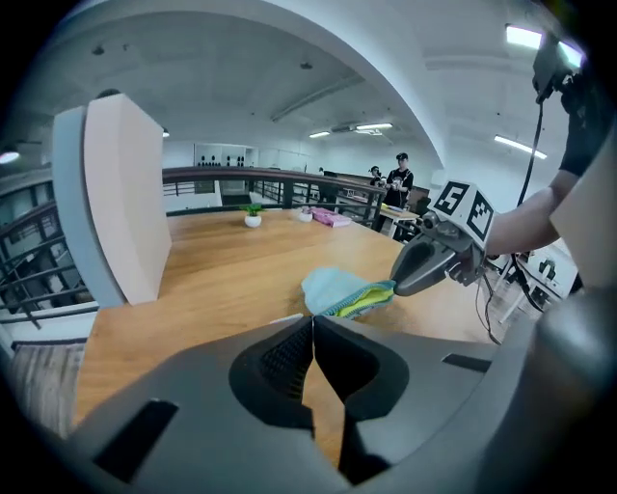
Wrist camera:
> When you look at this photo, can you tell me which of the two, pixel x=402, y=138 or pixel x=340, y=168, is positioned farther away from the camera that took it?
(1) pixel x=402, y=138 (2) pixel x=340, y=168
(2) pixel x=340, y=168
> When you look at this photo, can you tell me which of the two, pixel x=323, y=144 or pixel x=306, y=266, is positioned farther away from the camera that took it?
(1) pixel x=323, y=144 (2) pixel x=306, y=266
(1) pixel x=323, y=144
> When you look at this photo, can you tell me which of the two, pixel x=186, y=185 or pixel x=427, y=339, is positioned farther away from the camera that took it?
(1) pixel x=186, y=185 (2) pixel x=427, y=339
(1) pixel x=186, y=185
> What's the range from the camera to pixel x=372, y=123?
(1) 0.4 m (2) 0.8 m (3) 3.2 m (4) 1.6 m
(3) 3.2 m
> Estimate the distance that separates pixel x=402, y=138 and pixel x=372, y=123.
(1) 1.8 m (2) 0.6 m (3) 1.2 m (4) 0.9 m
(3) 1.2 m
